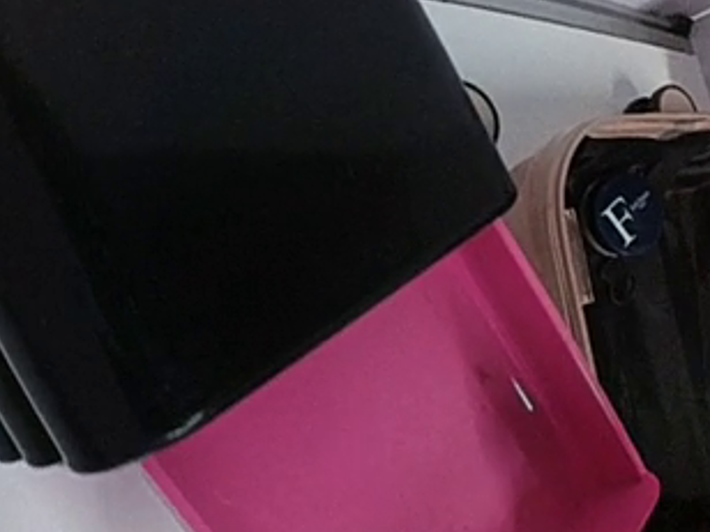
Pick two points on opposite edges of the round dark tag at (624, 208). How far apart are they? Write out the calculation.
True span ≈ 6.3 cm
Endpoints: (624, 173), (624, 256)
Apparent span = 256 − 173 = 83 px
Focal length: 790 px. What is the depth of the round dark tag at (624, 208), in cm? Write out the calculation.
Depth = focal length × true span / apparent span = 790 × 6.3 / 83 = 60.0 cm
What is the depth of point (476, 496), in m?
0.302
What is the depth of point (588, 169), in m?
0.557
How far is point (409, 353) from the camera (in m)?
0.299
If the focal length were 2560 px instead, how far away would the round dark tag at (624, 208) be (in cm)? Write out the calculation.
Depth = focal length × true span / apparent span = 2560 × 6.3 / 83 = 194.3 cm
